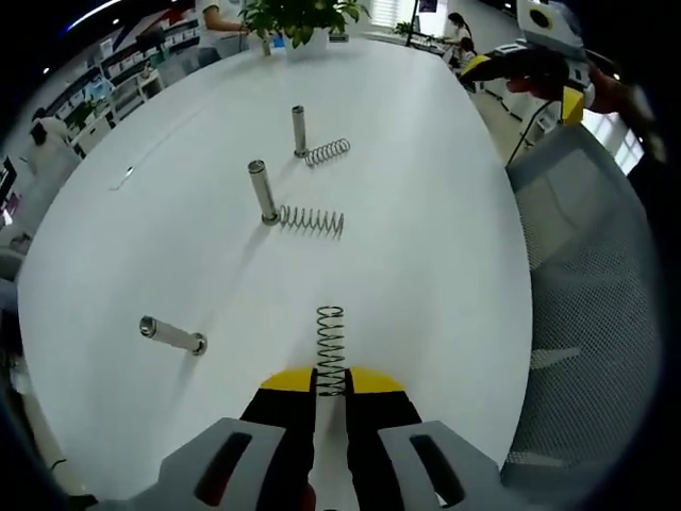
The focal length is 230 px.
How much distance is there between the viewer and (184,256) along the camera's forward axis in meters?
0.168

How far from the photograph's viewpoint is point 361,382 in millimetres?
87

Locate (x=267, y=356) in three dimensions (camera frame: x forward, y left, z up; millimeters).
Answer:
(136, 45, -60)

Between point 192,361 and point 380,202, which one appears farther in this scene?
point 380,202

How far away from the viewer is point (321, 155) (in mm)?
221

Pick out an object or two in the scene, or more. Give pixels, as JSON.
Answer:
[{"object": "mesh chair", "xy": [596, 266]}]

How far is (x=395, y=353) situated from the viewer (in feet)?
0.456

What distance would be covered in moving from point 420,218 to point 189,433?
261 millimetres

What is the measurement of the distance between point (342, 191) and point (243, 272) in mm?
114

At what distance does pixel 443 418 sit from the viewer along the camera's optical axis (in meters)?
0.116

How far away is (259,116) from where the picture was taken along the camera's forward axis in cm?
27.9

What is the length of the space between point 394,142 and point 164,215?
0.936 ft

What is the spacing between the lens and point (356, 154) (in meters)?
0.229

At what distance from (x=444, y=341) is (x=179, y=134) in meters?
0.471

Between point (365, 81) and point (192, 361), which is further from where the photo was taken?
point (365, 81)

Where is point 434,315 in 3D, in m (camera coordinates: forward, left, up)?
(0.151, -0.073, -0.037)

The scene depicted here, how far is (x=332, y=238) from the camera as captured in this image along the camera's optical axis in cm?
17.8

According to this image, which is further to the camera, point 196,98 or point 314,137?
point 196,98
